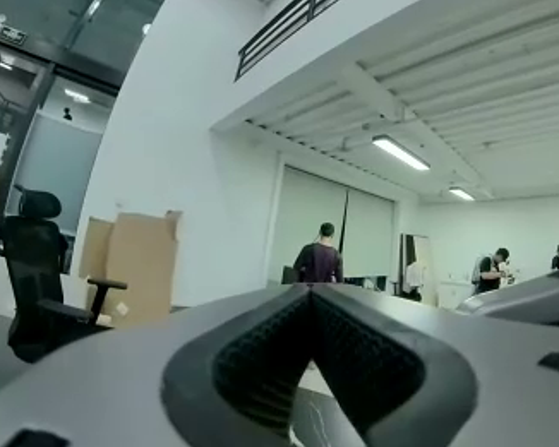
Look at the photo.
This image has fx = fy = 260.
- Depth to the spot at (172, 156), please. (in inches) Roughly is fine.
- Somewhere near 118 in.
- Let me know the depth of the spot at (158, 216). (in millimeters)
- Depth: 2980 mm.
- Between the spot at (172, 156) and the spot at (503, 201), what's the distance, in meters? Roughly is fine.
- Roughly 6.72 m.
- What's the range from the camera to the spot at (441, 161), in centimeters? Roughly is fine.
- Close to 355 cm.
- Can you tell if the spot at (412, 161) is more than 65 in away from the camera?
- yep
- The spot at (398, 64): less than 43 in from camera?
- nope
